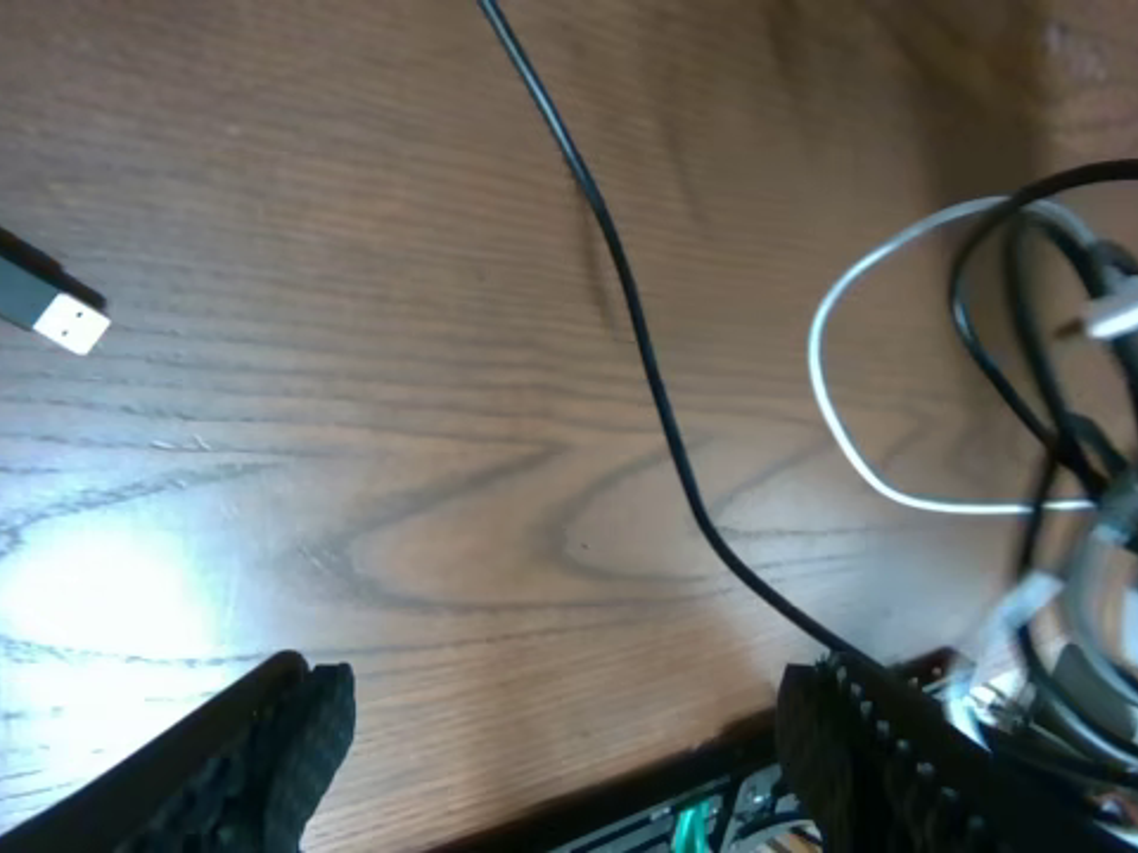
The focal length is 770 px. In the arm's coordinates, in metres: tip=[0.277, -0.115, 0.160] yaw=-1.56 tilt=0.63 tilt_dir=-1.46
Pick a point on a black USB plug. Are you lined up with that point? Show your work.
Black USB plug: at (20, 283)
Where the gripper would land if it went straight down: (214, 354)
Error right in the picture ~ -0.043 m
Error up in the picture ~ 0.027 m
Picture right, in the arm's axes = (cos(yaw), sin(yaw)) = (cos(-1.56), sin(-1.56)) = (0.011, -1.000)
Picture up, in the arm's axes = (-sin(yaw), cos(yaw)) = (1.000, 0.011)
Move = error right * picture right + error up * picture up = -0.043 * (0.011, -1.000) + 0.027 * (1.000, 0.011) = (0.027, 0.043) m
Goal = tip + move = (0.277, -0.115) + (0.027, 0.043) = (0.304, -0.072) m
Distance to move = sqrt(0.027**2 + 0.043**2) = 0.051 m
Lined up (within 0.02 m)? 0.051 >= 0.02, so no
